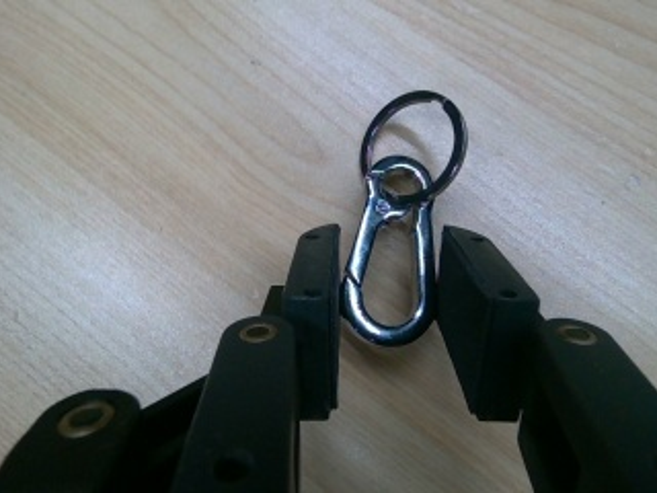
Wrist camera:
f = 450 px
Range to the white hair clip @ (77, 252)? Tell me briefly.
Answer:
No white hair clip in view, so I can't say.
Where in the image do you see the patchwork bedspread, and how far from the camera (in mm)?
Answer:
This image doesn't seem to have a patchwork bedspread in it.
